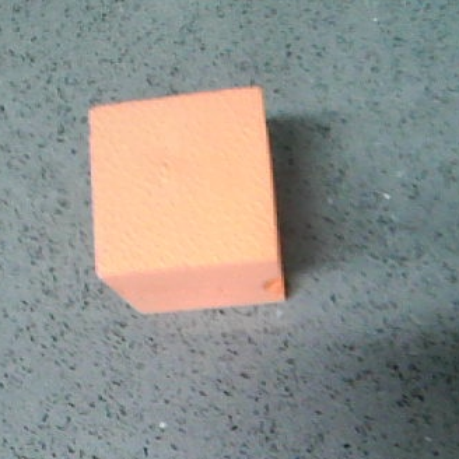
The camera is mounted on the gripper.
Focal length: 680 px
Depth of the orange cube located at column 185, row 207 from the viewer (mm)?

Roughly 225 millimeters.

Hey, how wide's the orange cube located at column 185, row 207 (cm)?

Roughly 6.0 centimeters.

